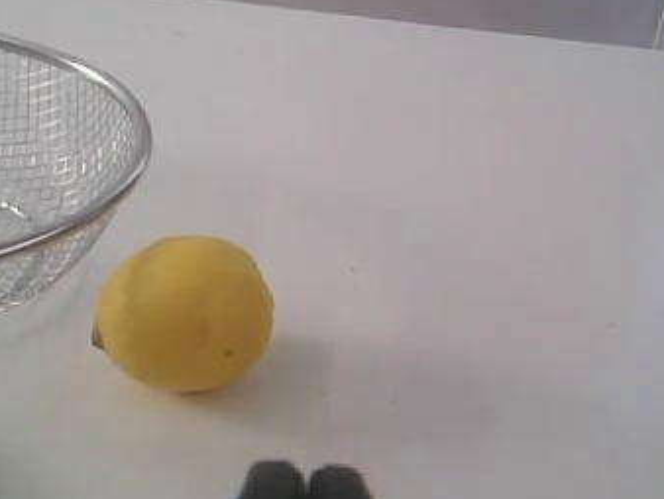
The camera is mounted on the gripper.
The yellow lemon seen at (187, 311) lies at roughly 13.3 inches from the camera.
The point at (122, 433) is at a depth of 13.7 inches.
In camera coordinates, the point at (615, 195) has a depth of 20.9 inches.
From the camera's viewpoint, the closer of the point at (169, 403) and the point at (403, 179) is the point at (169, 403).
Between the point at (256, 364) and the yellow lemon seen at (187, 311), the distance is 2.3 inches.
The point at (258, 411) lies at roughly 14.3 inches from the camera.
